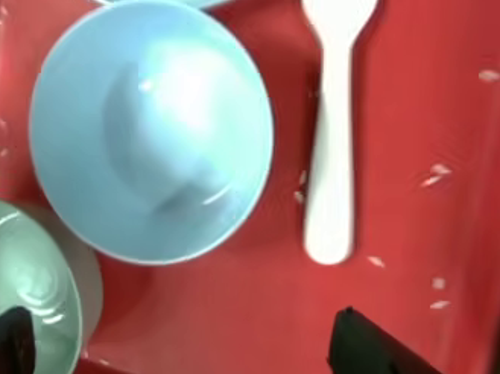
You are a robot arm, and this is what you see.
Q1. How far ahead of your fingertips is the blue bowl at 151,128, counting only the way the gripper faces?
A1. Approximately 177 millimeters

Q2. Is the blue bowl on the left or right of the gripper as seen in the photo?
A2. Left

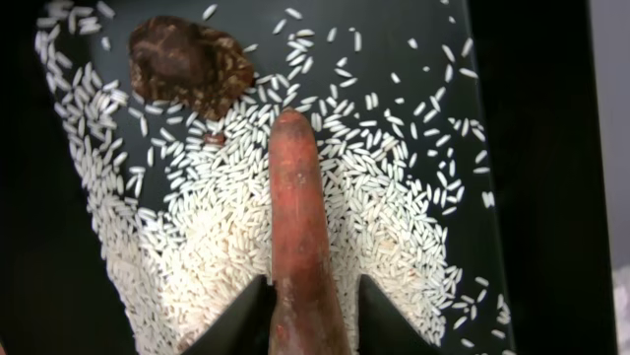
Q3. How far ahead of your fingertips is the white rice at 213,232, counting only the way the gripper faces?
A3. Approximately 39 millimeters

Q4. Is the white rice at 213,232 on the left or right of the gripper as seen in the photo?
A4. Left

